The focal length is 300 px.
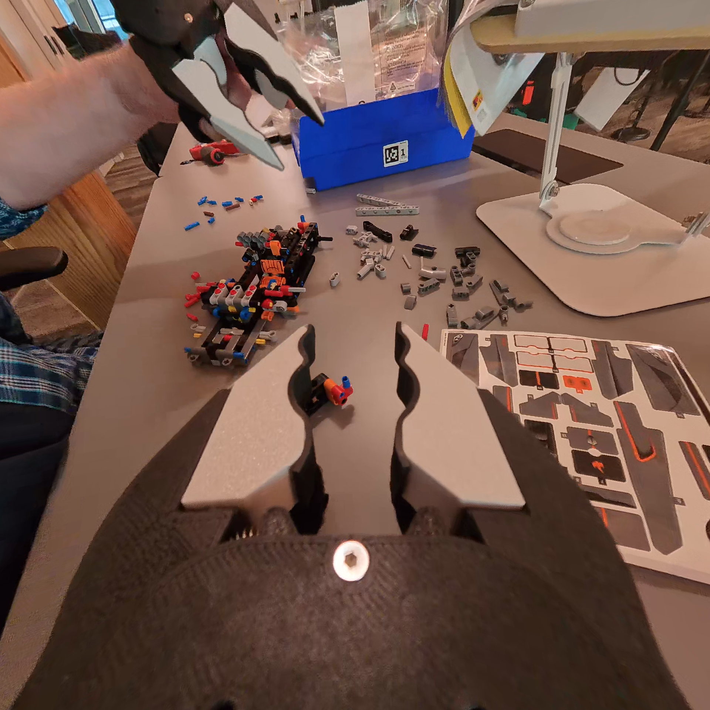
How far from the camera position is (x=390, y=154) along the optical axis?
18.65 inches

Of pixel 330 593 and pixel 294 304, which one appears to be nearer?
pixel 330 593

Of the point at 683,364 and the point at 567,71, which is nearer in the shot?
the point at 683,364

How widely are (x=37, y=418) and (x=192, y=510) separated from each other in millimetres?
265

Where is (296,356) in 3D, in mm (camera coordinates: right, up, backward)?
(-21, -1, -106)

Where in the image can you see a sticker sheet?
(599,434)

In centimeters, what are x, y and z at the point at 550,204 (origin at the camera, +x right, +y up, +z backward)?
(23.3, 17.9, -35.5)

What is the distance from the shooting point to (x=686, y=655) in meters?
0.123

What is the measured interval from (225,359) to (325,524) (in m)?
0.155

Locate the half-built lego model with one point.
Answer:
(253,292)

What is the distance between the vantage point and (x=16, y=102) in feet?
0.933

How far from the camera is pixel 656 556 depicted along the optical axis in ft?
0.456

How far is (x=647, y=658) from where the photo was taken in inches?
1.69

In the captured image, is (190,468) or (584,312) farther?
(584,312)

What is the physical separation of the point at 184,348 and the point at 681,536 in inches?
13.41

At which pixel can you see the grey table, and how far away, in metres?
[345, 453], 0.199 metres

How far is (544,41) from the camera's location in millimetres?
230

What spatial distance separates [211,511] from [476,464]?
0.059 m

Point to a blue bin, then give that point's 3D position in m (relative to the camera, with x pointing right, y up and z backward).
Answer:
(384,142), at (0.045, 0.328, -0.459)

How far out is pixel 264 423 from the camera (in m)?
0.080

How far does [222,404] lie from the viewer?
86 mm
